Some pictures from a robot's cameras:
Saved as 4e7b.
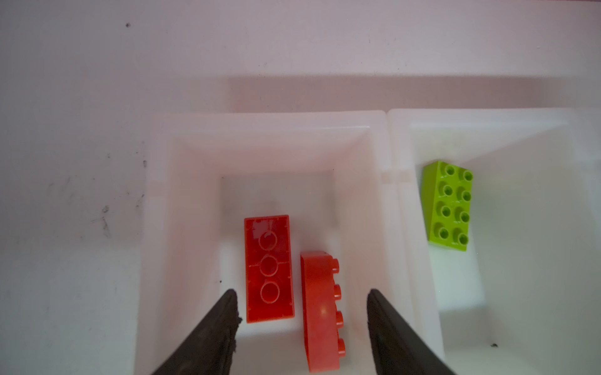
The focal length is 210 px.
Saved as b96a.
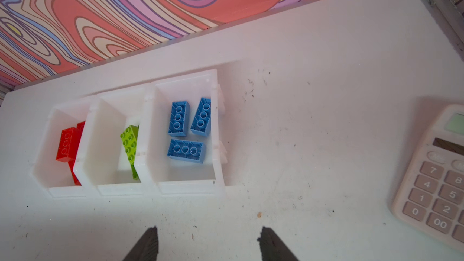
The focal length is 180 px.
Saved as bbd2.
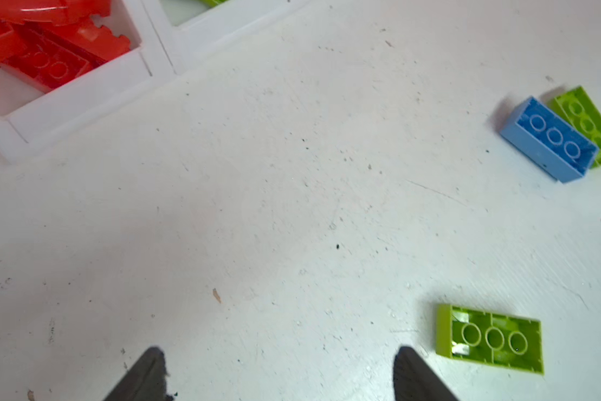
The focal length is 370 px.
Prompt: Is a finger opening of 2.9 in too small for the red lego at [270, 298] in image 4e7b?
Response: nope

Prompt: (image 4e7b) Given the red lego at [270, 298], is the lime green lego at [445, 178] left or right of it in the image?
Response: right

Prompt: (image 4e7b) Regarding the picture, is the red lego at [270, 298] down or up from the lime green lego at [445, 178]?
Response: down

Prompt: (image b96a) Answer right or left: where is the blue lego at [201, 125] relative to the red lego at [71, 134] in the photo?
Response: right

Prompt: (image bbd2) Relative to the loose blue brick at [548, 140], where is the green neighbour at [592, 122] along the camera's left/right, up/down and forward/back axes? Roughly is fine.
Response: right 2 in, up 1 in and forward 1 in

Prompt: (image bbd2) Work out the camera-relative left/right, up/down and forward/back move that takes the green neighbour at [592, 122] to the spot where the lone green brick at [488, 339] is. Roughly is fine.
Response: left 5 in, down 6 in and back 3 in

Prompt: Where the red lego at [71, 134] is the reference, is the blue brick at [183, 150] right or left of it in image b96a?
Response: right

